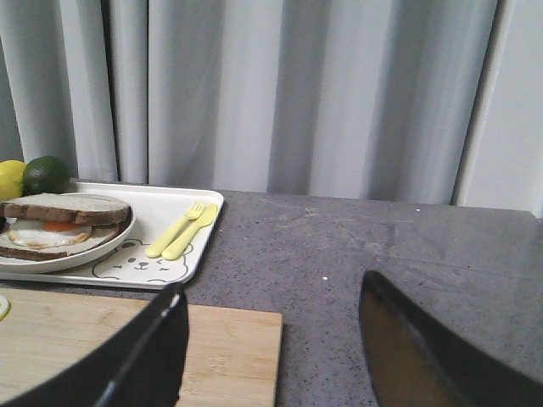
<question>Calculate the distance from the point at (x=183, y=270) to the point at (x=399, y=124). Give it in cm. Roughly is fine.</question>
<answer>approx. 43 cm</answer>
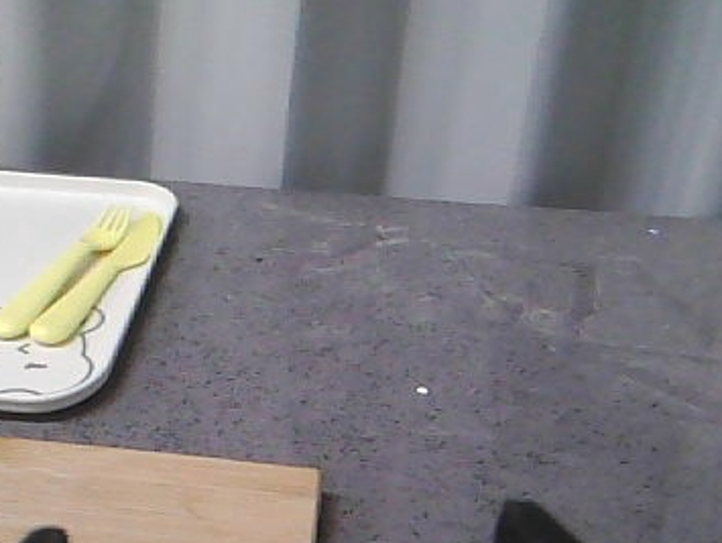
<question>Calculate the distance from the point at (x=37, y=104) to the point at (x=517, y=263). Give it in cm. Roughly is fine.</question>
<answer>approx. 36 cm</answer>
